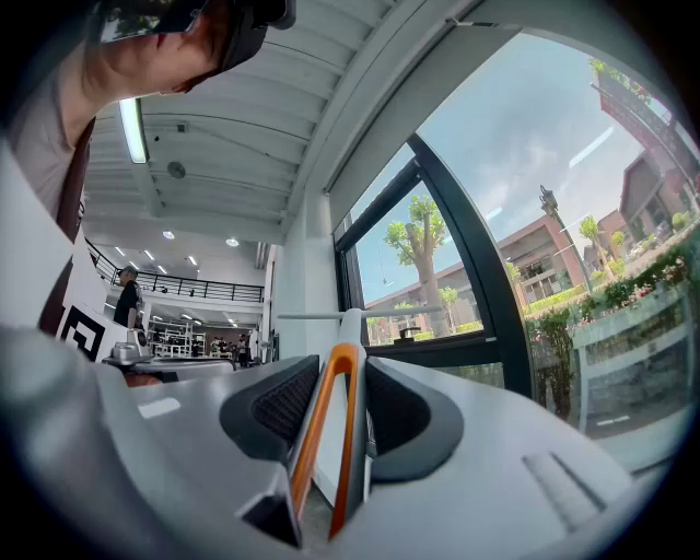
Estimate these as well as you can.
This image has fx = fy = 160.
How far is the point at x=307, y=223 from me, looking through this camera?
~1.35 metres.

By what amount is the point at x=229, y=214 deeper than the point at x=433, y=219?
~1.33 metres.

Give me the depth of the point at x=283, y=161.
~1.53 metres.

